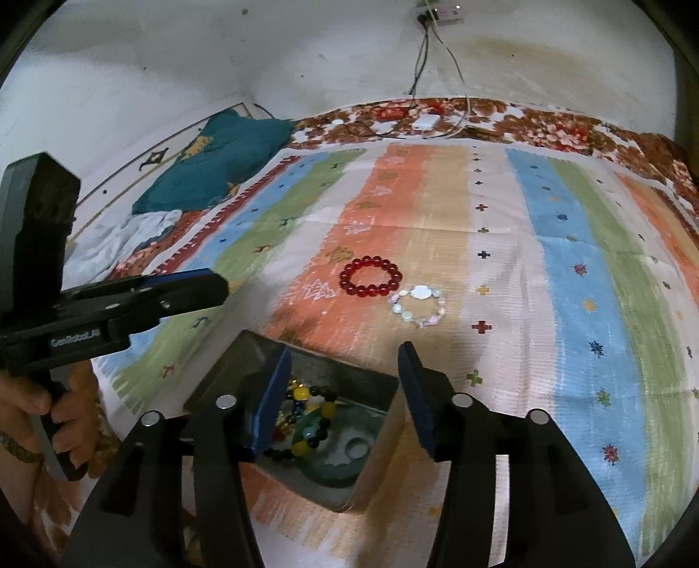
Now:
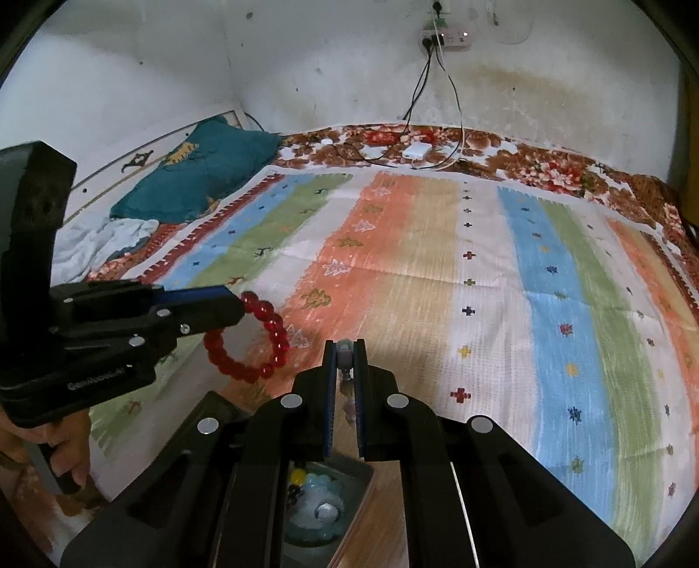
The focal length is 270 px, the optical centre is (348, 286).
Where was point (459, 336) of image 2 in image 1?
[476, 276]
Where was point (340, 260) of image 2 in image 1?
[360, 221]
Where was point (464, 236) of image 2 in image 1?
[476, 192]
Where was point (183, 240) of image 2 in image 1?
[208, 224]
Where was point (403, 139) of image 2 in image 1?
[411, 112]
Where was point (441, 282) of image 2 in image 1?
[456, 232]
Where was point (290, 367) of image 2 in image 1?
[319, 314]
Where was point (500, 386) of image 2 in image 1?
[520, 318]
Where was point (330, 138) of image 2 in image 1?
[340, 118]
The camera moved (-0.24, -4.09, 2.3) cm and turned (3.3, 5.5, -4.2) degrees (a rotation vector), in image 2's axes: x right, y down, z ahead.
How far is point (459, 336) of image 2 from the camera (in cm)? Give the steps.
Match in image 1: (476, 276)
Lens distortion: too large to triangulate
Depth ≈ 27.8 cm
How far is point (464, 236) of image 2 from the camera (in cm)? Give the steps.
Match in image 1: (476, 192)
Lens distortion: too large to triangulate
Depth ≈ 42.9 cm
